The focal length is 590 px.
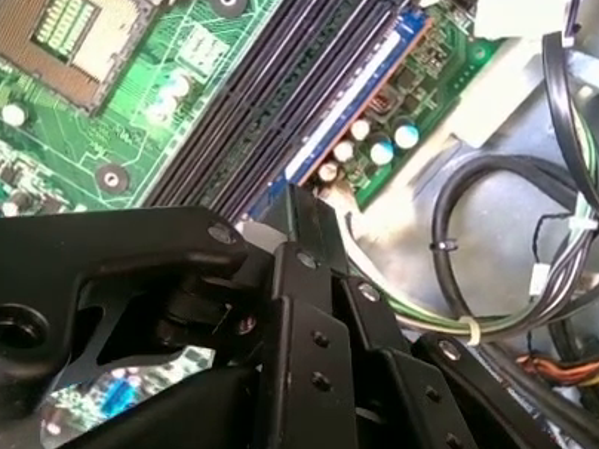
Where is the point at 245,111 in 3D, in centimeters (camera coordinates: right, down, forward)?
(-1.8, -3.8, 19.7)

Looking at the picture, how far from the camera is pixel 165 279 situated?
0.100m

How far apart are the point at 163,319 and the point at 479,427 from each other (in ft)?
0.192

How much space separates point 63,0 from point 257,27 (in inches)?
2.41

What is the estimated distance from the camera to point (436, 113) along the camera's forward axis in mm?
206

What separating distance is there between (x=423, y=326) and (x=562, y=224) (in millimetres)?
90

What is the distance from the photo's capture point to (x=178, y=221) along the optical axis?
0.349 feet

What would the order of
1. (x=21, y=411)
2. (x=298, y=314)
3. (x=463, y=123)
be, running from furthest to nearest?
(x=463, y=123) → (x=298, y=314) → (x=21, y=411)

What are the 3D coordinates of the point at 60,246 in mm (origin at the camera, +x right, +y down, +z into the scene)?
(-35, 3, 85)

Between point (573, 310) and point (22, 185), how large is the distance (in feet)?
0.648

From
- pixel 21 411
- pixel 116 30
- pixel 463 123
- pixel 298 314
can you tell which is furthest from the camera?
pixel 463 123

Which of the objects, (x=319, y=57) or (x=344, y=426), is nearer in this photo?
(x=344, y=426)

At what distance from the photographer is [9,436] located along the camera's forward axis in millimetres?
68

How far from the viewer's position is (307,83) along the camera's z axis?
0.193 m

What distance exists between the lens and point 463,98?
0.693 ft

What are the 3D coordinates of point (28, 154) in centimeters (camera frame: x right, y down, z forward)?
(-9.6, -2.5, 20.4)

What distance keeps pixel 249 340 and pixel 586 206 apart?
0.136 meters

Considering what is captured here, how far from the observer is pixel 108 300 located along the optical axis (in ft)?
0.295

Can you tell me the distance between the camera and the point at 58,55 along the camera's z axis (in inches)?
7.43

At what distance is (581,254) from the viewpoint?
0.628ft

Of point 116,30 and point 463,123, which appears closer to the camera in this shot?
point 116,30

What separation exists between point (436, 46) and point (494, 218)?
0.080 m

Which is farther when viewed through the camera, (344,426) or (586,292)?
(586,292)
